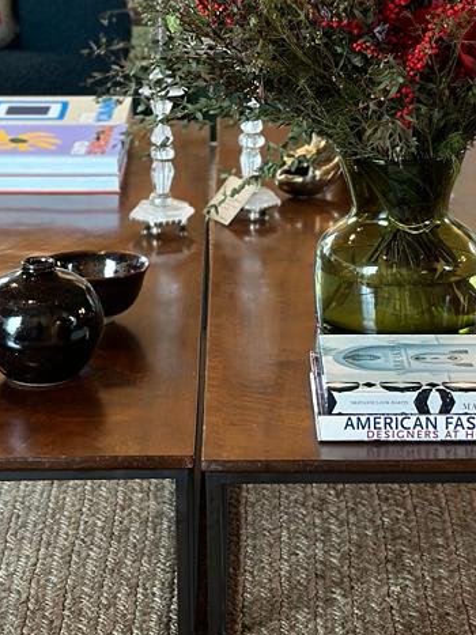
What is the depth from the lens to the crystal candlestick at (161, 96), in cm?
265.4
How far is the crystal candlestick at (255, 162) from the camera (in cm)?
273.0
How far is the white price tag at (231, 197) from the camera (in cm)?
267.0
